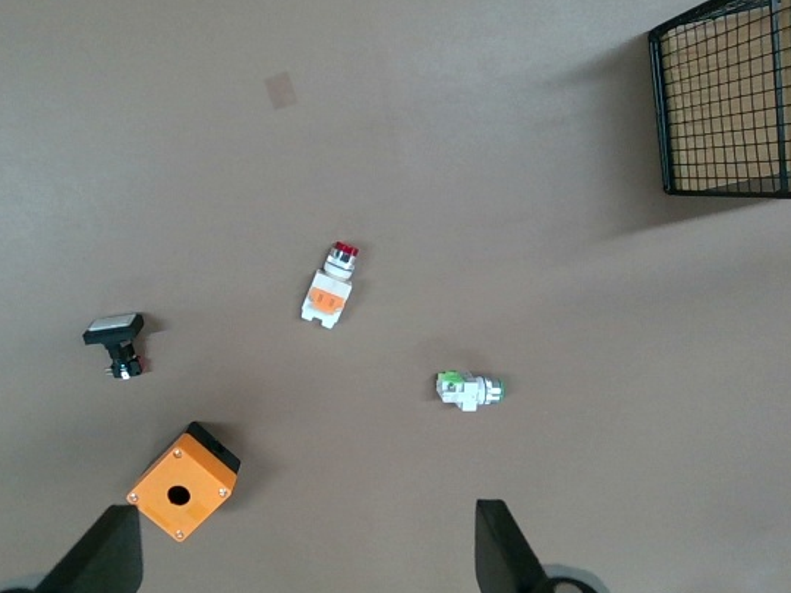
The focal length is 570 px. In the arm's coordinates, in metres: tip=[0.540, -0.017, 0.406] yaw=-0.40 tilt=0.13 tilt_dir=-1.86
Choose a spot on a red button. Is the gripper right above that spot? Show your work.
Red button: at (331, 283)
Going straight down, the gripper lands at: (330, 278)
Offset right in the image: about 0.001 m
Offset up in the image: about -0.005 m
Image right, in the arm's axes = (cos(yaw), sin(yaw)) = (cos(-0.40), sin(-0.40)) = (0.921, -0.389)
Image up, in the arm's axes = (-sin(yaw), cos(yaw)) = (0.389, 0.921)
Move = offset right * image right + offset up * image up = 0.001 * (0.921, -0.389) + (-0.005) * (0.389, 0.921) = (-0.001, -0.005) m
New position = tip + move = (0.540, -0.017) + (-0.001, -0.005) = (0.539, -0.022) m
Length of the move = sqrt((-0.001)^2 + (-0.005)^2) = 0.005 m
Lined up (within 0.02 m)? 0.005 < 0.02, so yes
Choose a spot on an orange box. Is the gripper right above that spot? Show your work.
Orange box: at (182, 483)
Going straight down, the gripper lands at: (330, 278)
Offset right in the image: about -0.148 m
Offset up in the image: about -0.191 m
Image right, in the arm's axes = (cos(yaw), sin(yaw)) = (cos(-0.40), sin(-0.40)) = (0.921, -0.389)
Image up, in the arm's axes = (-sin(yaw), cos(yaw)) = (0.389, 0.921)
Move = offset right * image right + offset up * image up = -0.148 * (0.921, -0.389) + (-0.191) * (0.389, 0.921) = (-0.211, -0.118) m
New position = tip + move = (0.540, -0.017) + (-0.211, -0.118) = (0.329, -0.135) m
Length of the move = sqrt((-0.211)^2 + (-0.118)^2) = 0.242 m
Lined up (within 0.02 m)? 0.242 >= 0.02, so no
